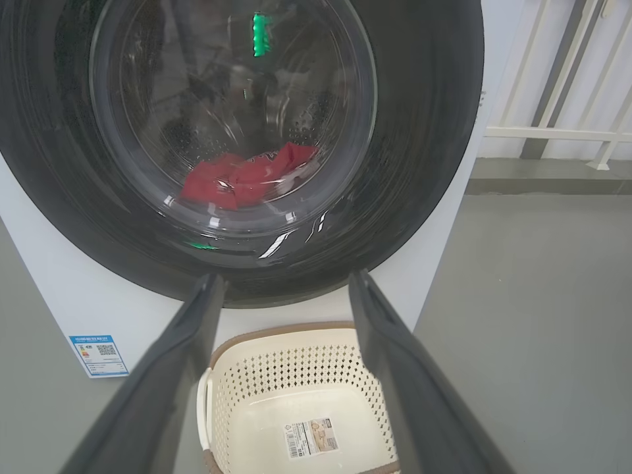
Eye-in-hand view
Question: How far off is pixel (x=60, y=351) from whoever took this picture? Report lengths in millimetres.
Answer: 579 mm

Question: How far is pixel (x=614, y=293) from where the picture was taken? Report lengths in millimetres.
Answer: 844 mm

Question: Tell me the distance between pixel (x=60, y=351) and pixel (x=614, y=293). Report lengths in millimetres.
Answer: 1289 mm

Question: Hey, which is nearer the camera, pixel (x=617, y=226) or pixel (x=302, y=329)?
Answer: pixel (x=302, y=329)

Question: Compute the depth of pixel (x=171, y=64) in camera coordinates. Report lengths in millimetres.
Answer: 360 mm

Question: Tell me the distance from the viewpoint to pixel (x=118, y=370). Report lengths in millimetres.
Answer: 525 mm

